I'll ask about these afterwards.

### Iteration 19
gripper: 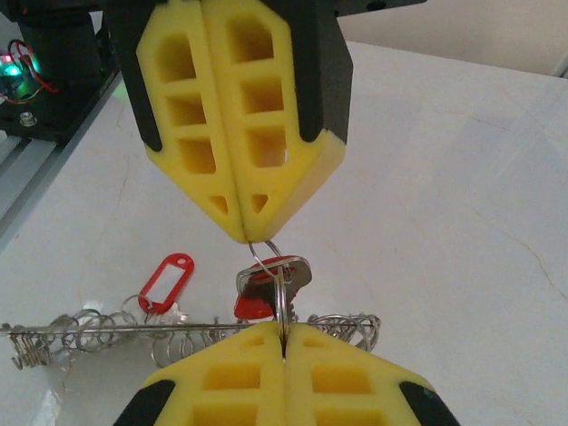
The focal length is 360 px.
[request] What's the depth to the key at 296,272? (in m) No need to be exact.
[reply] 0.11
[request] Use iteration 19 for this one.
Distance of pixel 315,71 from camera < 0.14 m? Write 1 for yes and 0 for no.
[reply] 1

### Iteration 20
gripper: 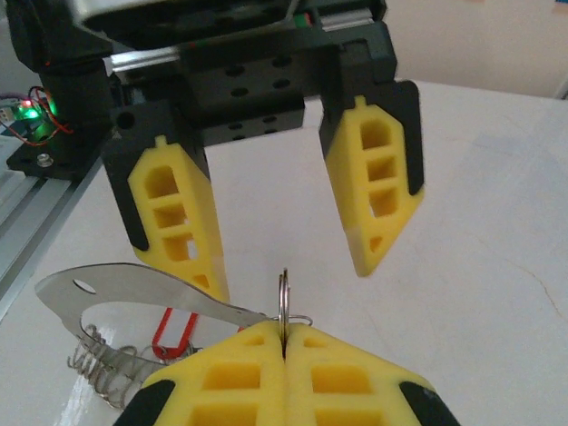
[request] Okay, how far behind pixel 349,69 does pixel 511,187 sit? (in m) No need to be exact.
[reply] 0.29
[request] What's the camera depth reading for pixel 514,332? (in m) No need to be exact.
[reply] 0.27
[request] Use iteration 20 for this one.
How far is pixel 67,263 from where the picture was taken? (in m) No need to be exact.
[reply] 0.26
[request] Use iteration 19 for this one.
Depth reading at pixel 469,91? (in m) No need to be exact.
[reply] 0.52
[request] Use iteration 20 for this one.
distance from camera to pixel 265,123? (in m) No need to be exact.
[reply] 0.16
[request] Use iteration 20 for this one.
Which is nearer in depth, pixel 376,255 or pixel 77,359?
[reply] pixel 376,255
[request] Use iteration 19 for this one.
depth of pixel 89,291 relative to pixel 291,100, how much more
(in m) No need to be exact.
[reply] 0.14
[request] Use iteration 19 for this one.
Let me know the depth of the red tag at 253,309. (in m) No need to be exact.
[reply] 0.12
